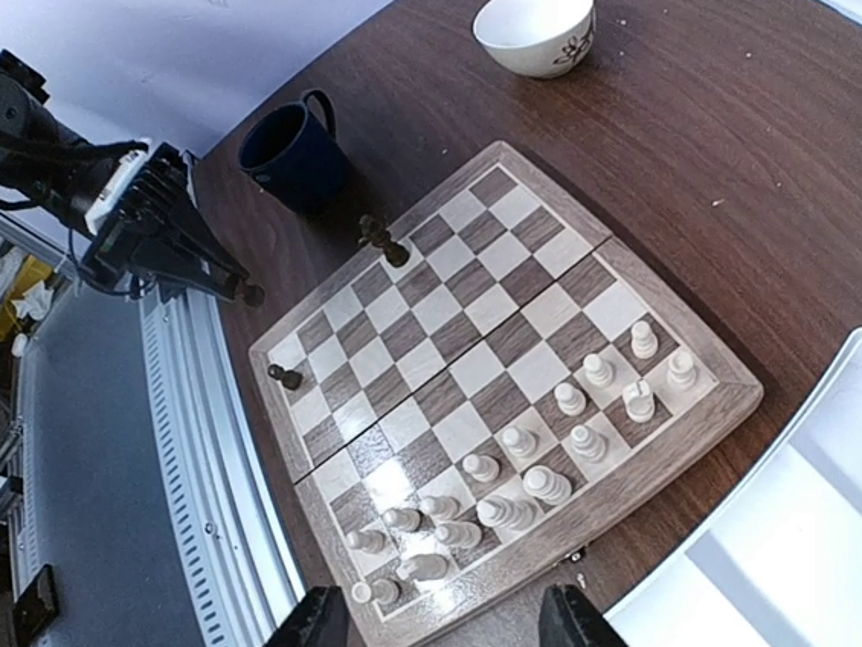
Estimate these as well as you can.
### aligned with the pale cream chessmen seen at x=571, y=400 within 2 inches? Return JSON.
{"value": false}

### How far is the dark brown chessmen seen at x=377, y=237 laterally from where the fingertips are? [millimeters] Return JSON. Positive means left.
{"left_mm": 44}

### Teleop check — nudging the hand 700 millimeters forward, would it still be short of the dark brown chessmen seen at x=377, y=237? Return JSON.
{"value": false}

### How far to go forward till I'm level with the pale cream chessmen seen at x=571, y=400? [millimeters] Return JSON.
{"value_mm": 178}

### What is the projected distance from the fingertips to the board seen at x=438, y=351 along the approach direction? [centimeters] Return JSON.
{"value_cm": 25.6}

